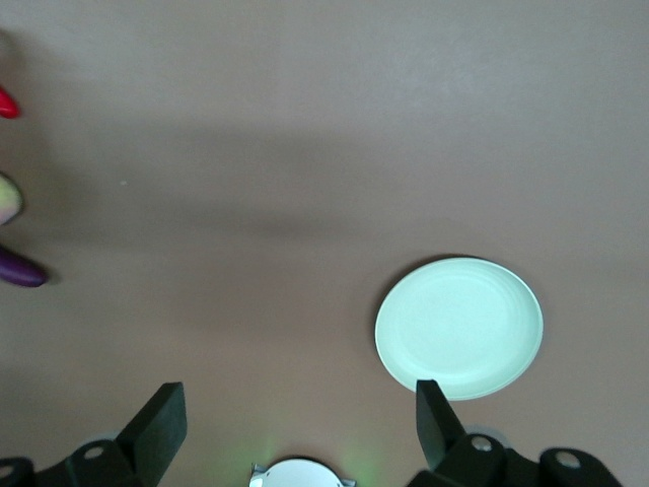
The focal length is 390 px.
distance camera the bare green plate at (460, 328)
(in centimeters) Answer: About 54.3cm.
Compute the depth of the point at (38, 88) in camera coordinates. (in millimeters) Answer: Depth: 492mm.
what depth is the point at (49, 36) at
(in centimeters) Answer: 46.8cm or so.
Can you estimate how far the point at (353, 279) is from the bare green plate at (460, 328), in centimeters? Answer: Best guess: 16.4cm.
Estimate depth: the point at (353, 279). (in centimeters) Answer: 54.1cm.
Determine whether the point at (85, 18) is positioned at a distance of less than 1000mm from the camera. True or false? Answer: True
